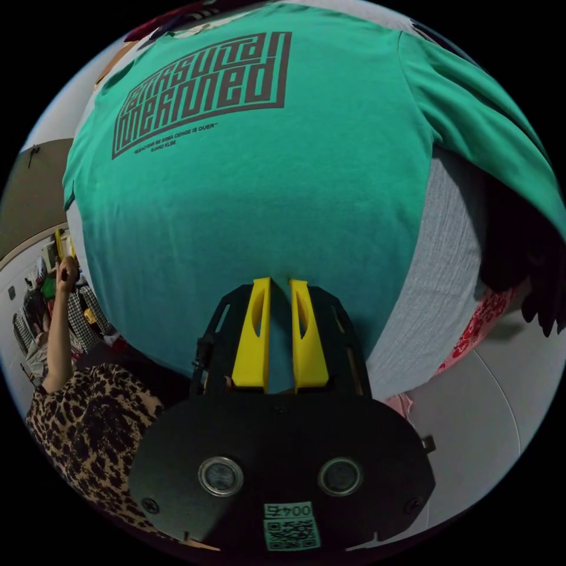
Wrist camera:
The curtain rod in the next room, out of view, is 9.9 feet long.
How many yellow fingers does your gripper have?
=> Your gripper has two yellow fingers.
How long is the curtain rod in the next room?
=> 9.9 feet
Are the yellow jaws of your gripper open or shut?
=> They are open, with a gap between them.
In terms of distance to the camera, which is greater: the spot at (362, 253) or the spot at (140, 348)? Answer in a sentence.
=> It's the spot at (140, 348).
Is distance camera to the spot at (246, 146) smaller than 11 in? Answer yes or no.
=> yes
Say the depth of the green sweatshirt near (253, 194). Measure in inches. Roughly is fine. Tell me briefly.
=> About 6 in.
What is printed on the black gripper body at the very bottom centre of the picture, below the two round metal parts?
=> A label with a QR code
